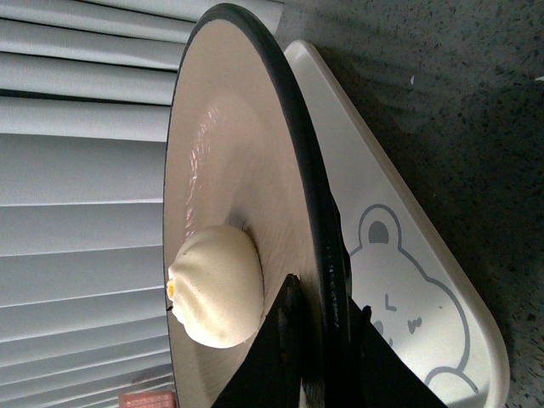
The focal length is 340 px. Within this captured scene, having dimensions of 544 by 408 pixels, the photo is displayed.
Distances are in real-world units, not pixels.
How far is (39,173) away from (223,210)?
30.6cm

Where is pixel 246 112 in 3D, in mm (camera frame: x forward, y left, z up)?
(138, 10, 39)

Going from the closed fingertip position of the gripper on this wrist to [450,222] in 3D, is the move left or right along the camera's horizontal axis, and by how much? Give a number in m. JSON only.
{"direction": "right", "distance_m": 0.065}

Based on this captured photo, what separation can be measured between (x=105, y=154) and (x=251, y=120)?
329 millimetres

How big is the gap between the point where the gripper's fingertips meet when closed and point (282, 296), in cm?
1.5

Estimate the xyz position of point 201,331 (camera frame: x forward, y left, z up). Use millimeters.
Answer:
(141, 30, -52)

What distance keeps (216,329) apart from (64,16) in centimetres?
28.0

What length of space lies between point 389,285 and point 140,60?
280 millimetres

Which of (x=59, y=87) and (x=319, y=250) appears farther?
(x=59, y=87)

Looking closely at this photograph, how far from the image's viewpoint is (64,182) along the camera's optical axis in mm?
396

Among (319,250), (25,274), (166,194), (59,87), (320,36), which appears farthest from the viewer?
(25,274)

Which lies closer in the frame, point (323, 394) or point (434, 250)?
point (323, 394)

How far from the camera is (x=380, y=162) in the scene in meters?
0.166

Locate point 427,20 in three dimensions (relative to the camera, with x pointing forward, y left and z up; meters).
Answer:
(0.145, -0.067, 0.081)

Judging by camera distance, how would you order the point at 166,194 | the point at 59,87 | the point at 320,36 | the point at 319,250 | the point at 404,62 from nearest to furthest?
the point at 319,250
the point at 404,62
the point at 320,36
the point at 166,194
the point at 59,87

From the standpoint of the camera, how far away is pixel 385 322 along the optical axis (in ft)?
0.552

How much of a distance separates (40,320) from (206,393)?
2.008ft

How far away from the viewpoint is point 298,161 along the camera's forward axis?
0.236 feet

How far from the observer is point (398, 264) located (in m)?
0.159

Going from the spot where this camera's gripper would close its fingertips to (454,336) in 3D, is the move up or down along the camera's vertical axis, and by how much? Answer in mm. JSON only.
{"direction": "down", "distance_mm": 27}

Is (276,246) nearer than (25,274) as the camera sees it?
Yes

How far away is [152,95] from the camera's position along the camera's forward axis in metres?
0.336

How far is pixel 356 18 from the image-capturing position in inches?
7.56

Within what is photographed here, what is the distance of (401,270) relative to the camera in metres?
0.157

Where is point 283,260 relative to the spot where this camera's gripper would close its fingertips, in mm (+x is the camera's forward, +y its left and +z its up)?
(25, 4, 3)

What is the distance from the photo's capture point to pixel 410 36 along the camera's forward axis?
6.08 inches

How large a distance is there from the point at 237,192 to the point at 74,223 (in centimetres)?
40.2
